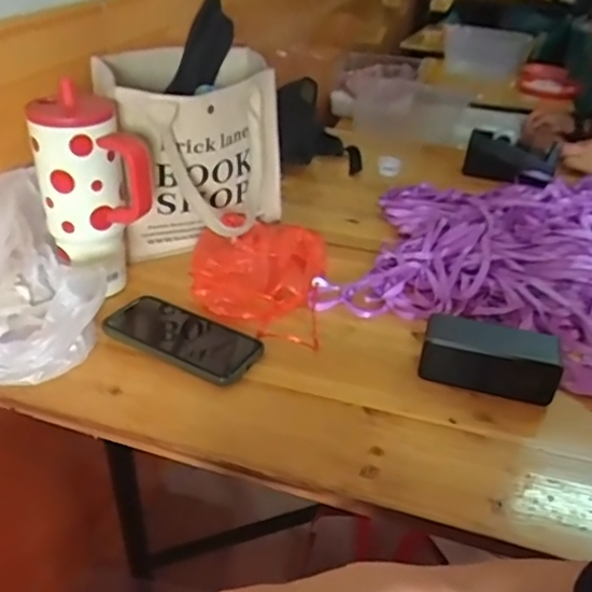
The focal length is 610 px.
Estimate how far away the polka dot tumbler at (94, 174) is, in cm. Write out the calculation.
Endpoints: (66, 78), (111, 296)
Real size ≈ 24.2 cm
Size in pixels = sqrt((111 - 66)^2 + (296 - 78)^2) = 223 px
Depth = focal length * real size / size in pixels = 610 * 24.2 / 223 = 66.2 cm
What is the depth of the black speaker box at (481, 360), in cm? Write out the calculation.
Endpoints: (422, 345), (562, 375)
Real size ≈ 14.0 cm
Size in pixels = sqrt((562 - 422)^2 + (375 - 345)^2) = 143 px
Depth = focal length * real size / size in pixels = 610 * 14.0 / 143 = 59.7 cm
